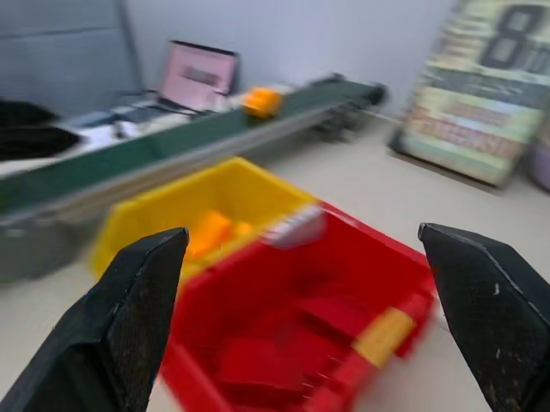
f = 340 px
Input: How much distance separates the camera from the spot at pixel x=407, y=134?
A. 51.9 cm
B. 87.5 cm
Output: A
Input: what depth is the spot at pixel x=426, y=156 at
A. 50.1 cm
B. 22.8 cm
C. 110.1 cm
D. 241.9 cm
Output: A
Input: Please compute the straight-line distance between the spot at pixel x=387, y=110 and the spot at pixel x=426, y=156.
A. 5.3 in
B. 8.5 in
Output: B
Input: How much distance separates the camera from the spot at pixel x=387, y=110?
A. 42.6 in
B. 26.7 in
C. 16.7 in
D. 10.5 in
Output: B
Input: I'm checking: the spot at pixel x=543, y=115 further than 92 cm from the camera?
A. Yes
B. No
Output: B
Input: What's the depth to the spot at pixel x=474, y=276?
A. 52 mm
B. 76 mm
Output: B
